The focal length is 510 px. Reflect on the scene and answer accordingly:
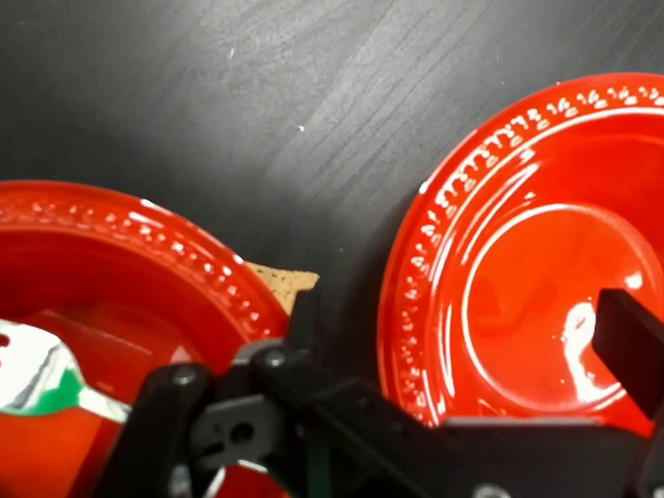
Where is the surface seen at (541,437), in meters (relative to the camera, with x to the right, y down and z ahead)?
(0.038, 0.034, 0.090)

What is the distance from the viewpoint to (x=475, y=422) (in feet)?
0.318

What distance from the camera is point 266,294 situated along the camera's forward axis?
0.154 meters

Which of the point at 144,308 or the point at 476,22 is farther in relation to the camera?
the point at 476,22

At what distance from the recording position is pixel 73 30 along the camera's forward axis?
19.6 centimetres

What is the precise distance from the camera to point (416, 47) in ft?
0.681

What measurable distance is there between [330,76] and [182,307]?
0.108 m

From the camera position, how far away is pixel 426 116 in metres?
0.209

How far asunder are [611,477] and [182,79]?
0.189 meters

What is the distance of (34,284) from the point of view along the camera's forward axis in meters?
0.168

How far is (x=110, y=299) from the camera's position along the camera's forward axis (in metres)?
0.178

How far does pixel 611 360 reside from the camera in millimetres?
144

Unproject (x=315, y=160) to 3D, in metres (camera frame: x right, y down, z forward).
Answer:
(-0.006, -0.036, 0.206)

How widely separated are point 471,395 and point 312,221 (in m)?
0.098

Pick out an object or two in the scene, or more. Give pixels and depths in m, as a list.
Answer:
- fork (25,363): 0.144 m

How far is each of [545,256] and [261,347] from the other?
0.470 feet

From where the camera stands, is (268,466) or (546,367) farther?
(546,367)
